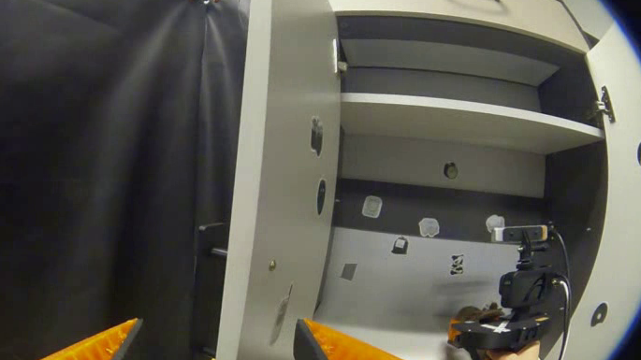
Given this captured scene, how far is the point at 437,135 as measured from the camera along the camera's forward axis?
0.57 m

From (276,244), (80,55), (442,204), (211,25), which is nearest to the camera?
(276,244)

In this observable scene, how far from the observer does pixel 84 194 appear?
1.471 feet

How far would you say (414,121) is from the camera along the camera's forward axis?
0.50 metres

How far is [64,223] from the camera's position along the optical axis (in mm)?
399

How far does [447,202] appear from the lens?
2.061 feet

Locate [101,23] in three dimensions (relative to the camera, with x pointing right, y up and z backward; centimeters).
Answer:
(-42.8, 40.6, -43.4)

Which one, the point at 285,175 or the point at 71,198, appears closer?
the point at 285,175

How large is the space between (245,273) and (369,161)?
0.55m

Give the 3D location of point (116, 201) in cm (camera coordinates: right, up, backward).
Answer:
(-43.1, -4.9, -52.7)

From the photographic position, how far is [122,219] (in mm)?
543

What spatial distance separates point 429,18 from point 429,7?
0.02m

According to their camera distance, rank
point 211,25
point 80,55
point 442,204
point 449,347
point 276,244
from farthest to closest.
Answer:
point 211,25, point 442,204, point 449,347, point 80,55, point 276,244

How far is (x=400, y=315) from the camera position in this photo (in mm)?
631

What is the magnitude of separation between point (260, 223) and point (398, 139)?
557 mm

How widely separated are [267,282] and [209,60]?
0.84 m

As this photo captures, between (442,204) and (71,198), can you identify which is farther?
(442,204)

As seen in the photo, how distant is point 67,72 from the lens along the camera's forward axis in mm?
382

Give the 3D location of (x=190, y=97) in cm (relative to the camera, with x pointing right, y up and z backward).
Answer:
(-35.5, 27.5, -76.4)

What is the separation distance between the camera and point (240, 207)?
0.14 metres

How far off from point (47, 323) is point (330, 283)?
25.08 inches

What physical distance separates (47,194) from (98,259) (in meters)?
0.20

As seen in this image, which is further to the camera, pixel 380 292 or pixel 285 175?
pixel 380 292
